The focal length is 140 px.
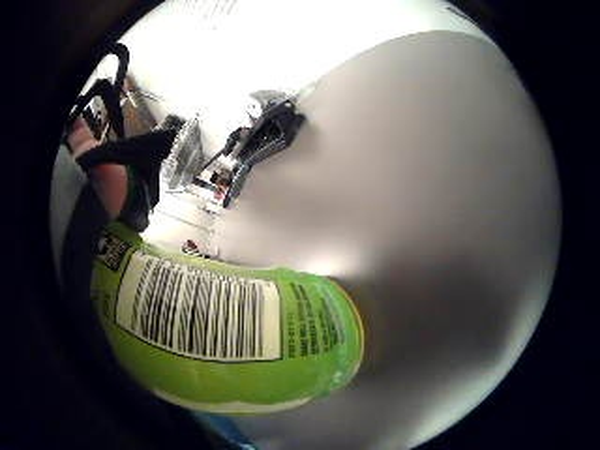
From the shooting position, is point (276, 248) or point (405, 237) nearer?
point (405, 237)

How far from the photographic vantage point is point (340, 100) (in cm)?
12.4

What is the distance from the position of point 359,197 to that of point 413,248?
38 millimetres

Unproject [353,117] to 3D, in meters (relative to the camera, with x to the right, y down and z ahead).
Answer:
(0.041, -0.083, 0.099)

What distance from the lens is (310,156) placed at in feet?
0.408

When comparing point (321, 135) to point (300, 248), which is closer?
point (300, 248)

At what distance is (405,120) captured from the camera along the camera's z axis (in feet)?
0.204

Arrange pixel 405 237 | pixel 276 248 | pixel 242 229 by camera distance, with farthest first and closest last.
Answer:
pixel 242 229 > pixel 276 248 > pixel 405 237

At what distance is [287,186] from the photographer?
0.135 m

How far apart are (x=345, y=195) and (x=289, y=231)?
5.3 centimetres

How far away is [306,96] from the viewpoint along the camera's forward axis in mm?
213

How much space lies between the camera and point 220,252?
0.711 feet

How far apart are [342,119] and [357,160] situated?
59mm

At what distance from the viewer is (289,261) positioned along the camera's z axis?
0.099m

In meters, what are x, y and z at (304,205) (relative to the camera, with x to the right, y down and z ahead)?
(0.000, -0.009, 0.108)

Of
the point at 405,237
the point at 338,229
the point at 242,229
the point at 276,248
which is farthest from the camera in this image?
the point at 242,229

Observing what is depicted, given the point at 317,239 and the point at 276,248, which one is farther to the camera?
the point at 276,248

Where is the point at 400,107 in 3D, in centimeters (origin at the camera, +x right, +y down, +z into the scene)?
(6.4, -7.3, 6.7)

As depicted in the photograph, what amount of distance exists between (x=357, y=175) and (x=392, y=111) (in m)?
0.056

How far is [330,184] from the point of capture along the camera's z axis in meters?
0.093

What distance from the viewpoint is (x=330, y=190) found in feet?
0.299

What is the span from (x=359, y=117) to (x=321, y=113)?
68 mm

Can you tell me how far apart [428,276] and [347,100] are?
160mm
